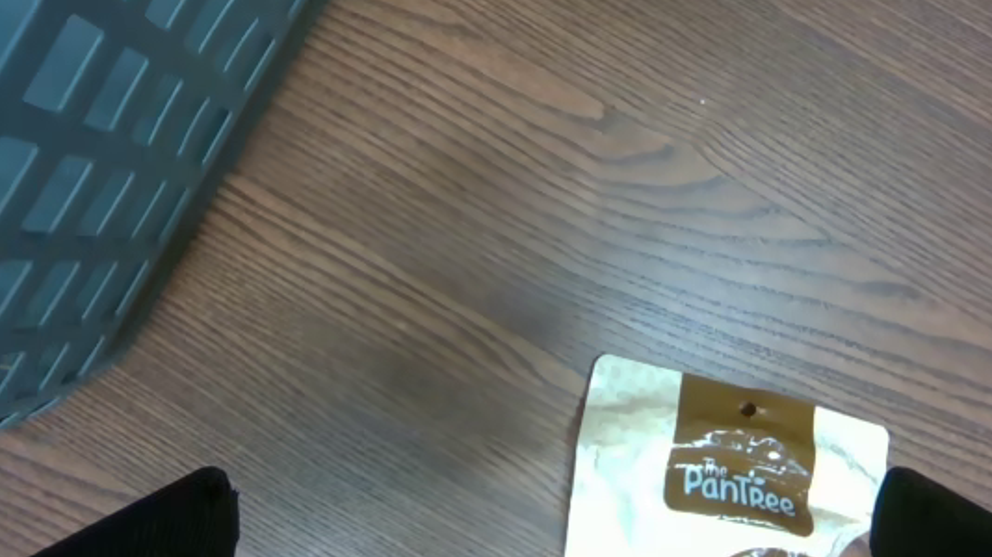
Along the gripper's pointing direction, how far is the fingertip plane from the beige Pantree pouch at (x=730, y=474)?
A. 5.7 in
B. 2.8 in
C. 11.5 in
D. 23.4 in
A
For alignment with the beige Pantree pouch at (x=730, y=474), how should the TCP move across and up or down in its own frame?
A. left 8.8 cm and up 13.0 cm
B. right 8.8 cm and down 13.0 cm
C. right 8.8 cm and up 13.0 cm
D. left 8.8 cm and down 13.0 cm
B
